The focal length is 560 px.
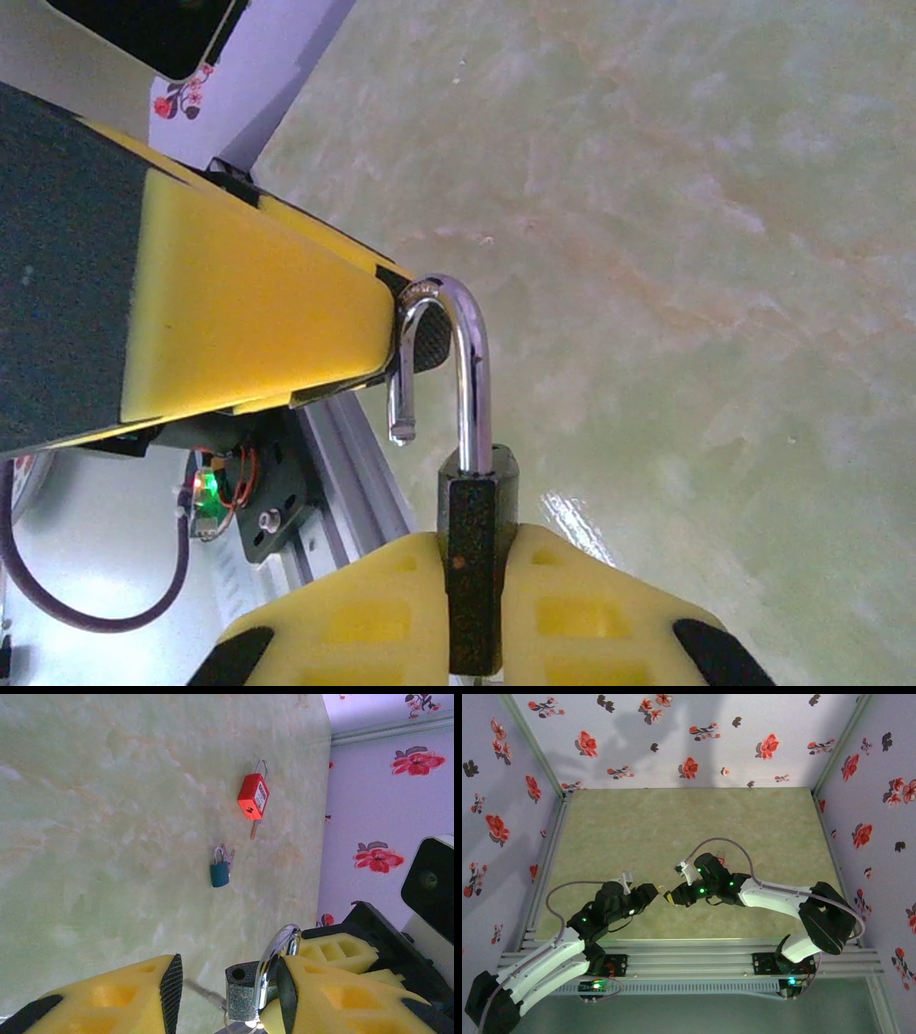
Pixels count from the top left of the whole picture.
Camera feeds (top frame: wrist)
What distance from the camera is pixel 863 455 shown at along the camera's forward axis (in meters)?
0.159

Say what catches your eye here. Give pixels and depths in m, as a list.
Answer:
- padlock (474, 551): 0.077 m

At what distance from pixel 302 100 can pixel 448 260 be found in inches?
10.70

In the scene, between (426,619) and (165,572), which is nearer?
(426,619)

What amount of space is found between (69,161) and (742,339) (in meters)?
0.190

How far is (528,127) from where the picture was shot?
28.4cm

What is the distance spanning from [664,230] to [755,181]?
35 mm

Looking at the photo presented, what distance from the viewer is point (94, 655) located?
1.515 feet

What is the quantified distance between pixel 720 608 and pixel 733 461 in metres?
0.046

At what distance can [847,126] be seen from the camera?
0.606 feet

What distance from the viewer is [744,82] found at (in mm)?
213

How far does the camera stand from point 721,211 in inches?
8.11

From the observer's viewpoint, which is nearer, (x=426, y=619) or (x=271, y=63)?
(x=426, y=619)

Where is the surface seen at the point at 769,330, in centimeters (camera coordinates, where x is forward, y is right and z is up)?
(18.5, 10.2, 0.4)

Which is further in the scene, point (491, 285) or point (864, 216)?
point (491, 285)

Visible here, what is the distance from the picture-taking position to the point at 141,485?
0.492 meters

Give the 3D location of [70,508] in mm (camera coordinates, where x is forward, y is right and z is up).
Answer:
(597, -423, -178)

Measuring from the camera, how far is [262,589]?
33.0cm
